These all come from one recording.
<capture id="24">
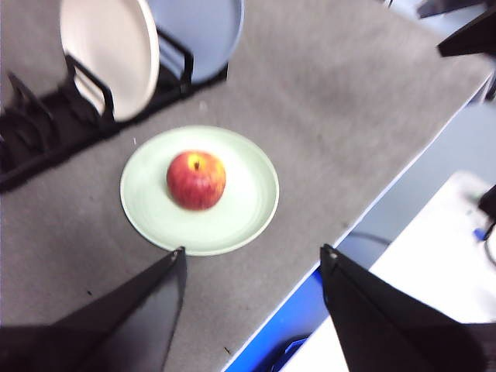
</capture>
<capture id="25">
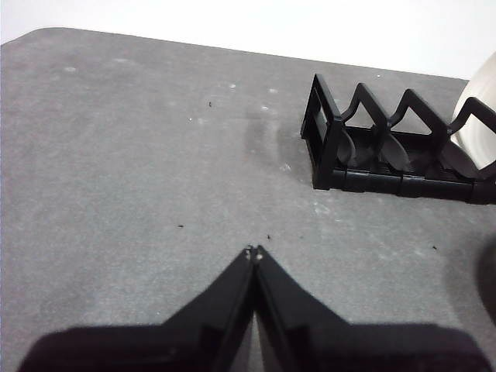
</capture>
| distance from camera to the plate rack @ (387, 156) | 38.7 centimeters |
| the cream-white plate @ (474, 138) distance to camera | 43.3 centimeters |
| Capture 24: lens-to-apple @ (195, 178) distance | 40.7 centimeters |
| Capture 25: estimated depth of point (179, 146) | 37.8 centimeters |
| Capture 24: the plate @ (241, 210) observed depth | 45.8 centimeters |
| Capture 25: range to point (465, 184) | 35.8 centimeters |
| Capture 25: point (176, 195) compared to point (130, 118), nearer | point (176, 195) |
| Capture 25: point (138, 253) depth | 25.7 centimeters |
